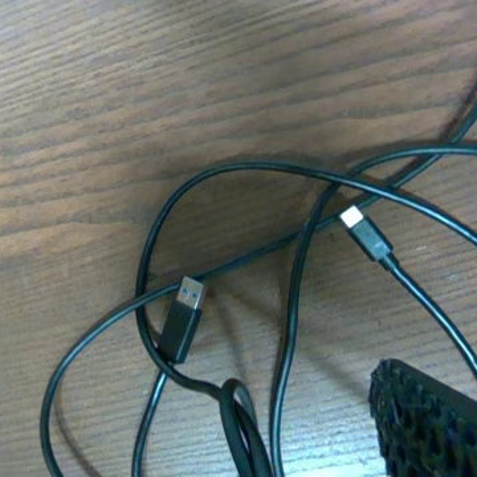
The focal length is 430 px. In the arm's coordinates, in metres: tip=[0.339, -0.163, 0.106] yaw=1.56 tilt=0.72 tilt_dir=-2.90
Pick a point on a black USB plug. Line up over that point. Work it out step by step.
Black USB plug: pixel (186, 310)
Spot straight below the gripper: (224, 366)
Error right in the image: about -0.016 m
Error up in the image: about 0.025 m
Image right, in the arm's axes = (cos(yaw), sin(yaw)) = (cos(1.56), sin(1.56)) = (0.011, 1.000)
Image up, in the arm's axes = (-sin(yaw), cos(yaw)) = (-1.000, 0.011)
Move = error right * image right + error up * image up = -0.016 * (0.011, 1.000) + 0.025 * (-1.000, 0.011) = (-0.025, -0.016) m
New position = tip + move = (0.339, -0.163) + (-0.025, -0.016) = (0.314, -0.179) m
Length of the move = sqrt((-0.025)^2 + (-0.016)^2) = 0.030 m
Lined up before the move (within 0.02 m)? 0.030 >= 0.02, so no
